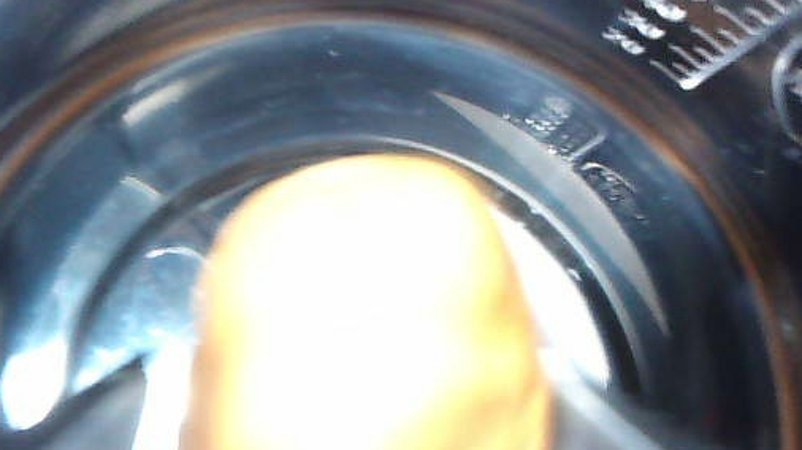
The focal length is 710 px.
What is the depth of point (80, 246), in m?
0.161
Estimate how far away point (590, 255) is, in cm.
16.6
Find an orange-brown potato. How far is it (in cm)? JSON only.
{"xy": [365, 374], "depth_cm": 9.8}
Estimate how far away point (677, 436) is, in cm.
9.9
